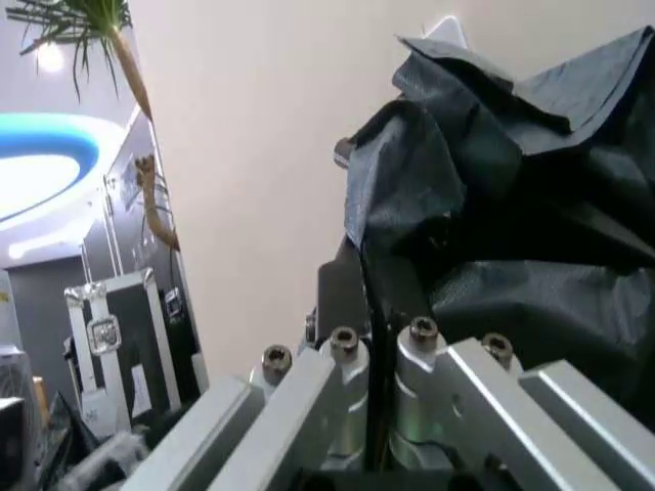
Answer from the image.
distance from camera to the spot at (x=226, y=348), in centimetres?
about 63.4 centimetres
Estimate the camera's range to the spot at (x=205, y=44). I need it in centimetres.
about 57.5 centimetres
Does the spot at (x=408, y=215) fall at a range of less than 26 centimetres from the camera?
yes
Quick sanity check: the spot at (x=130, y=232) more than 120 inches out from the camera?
no
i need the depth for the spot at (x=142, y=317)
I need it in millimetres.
about 1021 millimetres
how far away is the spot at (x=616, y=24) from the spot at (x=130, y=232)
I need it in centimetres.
about 178.6 centimetres
